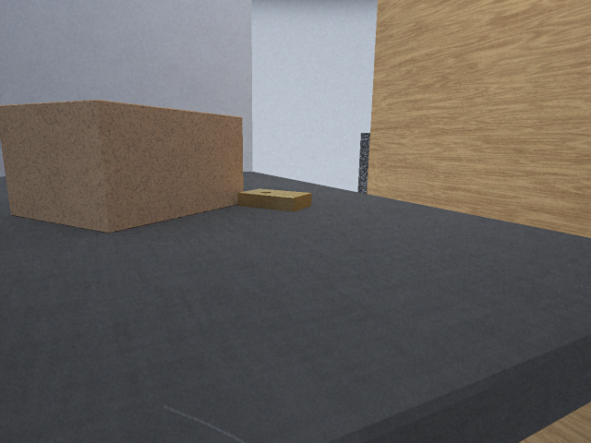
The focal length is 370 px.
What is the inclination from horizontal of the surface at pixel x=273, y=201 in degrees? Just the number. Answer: 90
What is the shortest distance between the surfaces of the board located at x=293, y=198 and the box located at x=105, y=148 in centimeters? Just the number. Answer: 0.4
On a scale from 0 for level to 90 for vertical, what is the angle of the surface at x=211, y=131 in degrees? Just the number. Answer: 90
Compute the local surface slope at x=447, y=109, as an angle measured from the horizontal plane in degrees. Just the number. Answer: 90
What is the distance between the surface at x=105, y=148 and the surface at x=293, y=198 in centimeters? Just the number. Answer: 17.0
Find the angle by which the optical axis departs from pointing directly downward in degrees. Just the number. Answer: 78
